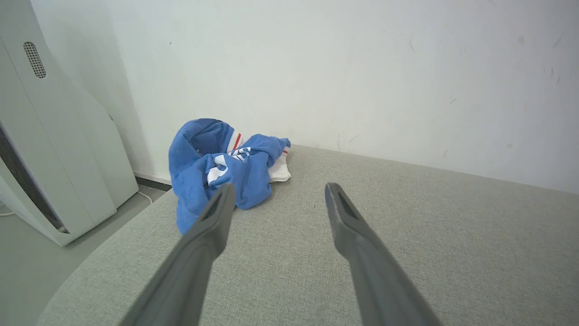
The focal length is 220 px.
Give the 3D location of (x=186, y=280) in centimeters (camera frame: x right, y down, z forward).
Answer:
(-2.9, 3.0, 6.1)

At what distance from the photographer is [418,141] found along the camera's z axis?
564 millimetres

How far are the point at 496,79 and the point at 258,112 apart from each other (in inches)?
22.89

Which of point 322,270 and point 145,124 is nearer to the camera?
point 322,270

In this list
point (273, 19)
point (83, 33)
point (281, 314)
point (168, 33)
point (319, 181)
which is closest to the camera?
point (281, 314)

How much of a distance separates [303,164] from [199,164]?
194 millimetres

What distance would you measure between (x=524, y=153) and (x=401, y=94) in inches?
12.66

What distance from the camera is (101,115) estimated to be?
762 mm

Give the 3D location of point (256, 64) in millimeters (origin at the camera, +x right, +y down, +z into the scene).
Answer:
(-90, -298, 606)

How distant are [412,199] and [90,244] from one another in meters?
1.028

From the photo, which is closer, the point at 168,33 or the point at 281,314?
the point at 281,314

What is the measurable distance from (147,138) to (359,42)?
2.800 feet

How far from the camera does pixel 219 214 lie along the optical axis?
83 millimetres

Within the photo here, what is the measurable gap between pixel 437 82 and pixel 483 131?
0.537 feet

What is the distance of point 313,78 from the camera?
1.886 feet

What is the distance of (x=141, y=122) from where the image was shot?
864 millimetres

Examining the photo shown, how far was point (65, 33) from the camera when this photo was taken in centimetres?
77.6

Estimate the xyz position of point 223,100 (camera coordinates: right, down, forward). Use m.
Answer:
(-0.206, -0.228, 0.694)

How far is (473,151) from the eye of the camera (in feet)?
1.742

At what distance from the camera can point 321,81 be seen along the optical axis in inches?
22.53

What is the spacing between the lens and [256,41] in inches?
22.73

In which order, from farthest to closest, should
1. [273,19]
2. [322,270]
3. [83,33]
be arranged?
1. [83,33]
2. [273,19]
3. [322,270]

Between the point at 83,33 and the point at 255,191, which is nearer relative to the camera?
the point at 255,191
